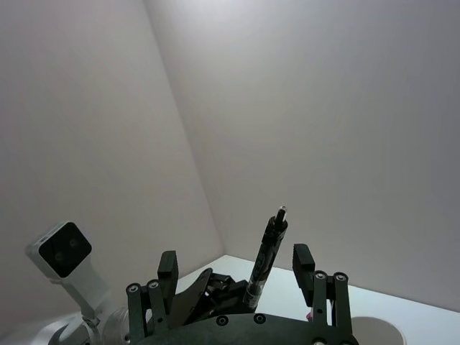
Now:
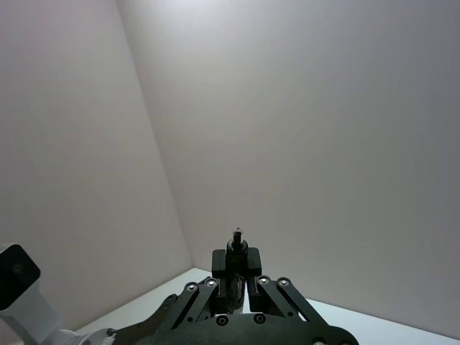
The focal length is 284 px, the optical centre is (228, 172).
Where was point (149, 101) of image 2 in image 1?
[178, 95]
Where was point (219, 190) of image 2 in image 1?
[248, 179]
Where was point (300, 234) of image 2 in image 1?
[329, 219]
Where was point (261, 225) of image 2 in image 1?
[290, 211]
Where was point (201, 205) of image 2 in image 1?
[230, 194]
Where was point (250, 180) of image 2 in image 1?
[278, 167]
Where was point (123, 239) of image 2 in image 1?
[158, 227]
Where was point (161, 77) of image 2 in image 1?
[188, 70]
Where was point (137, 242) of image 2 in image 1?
[171, 230]
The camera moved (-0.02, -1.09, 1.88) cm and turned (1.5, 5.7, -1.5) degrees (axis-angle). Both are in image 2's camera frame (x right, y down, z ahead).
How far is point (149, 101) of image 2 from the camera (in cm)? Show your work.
Same point in image 1: (178, 95)
Lens distortion: small
With the camera's turn undone = (178, 95) rotated by (-1.5, -5.7, 1.5) degrees = (151, 100)
Disparity in x = 151 - 149 = 2 px, too small to triangulate
Depth by eye ≈ 93.4 cm
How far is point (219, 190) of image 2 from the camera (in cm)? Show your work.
Same point in image 1: (248, 179)
Lens distortion: small
With the camera's turn undone = (248, 179) rotated by (-1.5, -5.7, 1.5) degrees = (219, 187)
Disparity in y = 187 - 190 = -3 px, too small to triangulate
Depth by eye ≈ 79.0 cm
